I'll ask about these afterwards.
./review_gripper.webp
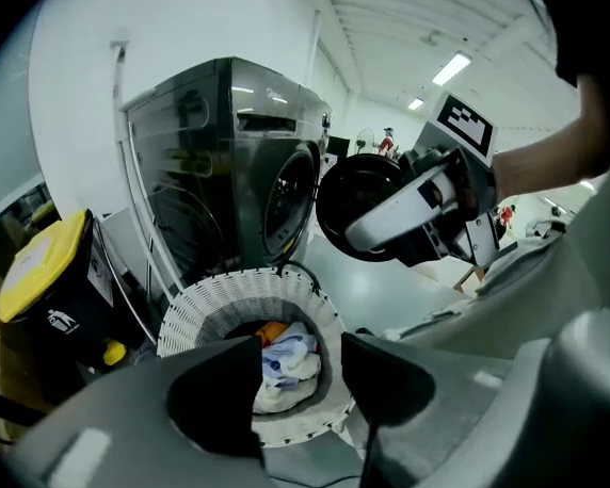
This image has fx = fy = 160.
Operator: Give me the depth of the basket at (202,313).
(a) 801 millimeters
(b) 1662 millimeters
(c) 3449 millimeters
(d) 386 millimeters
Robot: d
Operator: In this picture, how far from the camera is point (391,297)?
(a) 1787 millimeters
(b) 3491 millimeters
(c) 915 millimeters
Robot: c
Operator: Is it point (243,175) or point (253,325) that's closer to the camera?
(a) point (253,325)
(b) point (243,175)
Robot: b
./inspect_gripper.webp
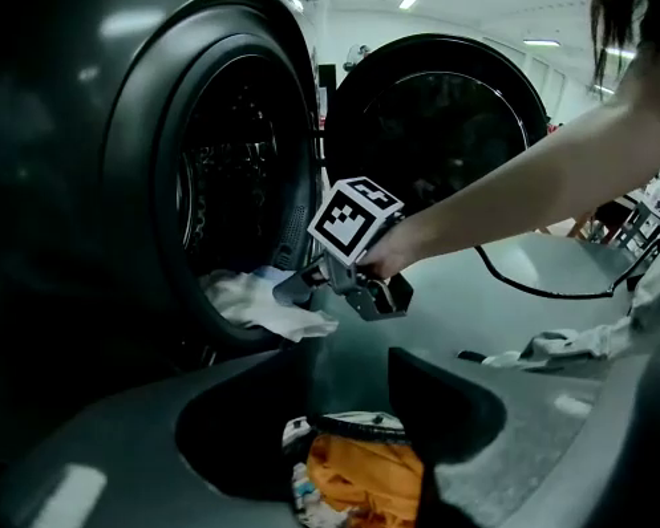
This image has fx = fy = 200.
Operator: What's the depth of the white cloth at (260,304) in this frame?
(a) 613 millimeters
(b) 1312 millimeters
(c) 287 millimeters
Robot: c
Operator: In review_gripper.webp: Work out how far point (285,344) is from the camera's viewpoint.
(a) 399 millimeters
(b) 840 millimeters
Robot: a
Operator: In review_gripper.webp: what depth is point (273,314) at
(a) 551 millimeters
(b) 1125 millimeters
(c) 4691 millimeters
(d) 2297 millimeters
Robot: a
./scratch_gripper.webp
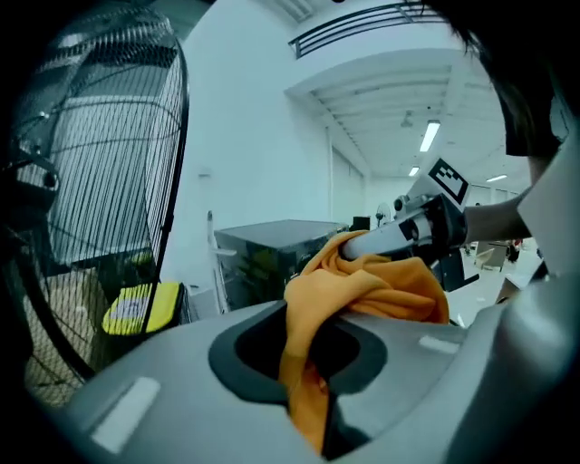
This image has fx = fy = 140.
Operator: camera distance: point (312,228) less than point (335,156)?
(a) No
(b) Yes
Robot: b
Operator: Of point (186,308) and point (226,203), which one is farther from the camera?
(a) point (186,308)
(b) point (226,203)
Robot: b
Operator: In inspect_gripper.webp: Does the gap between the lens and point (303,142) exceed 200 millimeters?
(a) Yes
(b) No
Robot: a
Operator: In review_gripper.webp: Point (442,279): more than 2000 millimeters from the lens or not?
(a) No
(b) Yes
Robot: a
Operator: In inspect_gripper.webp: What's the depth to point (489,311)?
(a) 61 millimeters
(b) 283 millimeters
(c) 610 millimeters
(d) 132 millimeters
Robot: c
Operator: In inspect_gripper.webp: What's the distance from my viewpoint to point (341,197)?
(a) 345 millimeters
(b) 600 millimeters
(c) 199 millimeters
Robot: c
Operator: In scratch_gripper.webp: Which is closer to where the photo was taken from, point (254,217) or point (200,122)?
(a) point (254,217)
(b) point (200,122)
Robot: b
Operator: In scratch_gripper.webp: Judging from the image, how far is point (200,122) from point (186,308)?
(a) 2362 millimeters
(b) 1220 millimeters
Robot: b
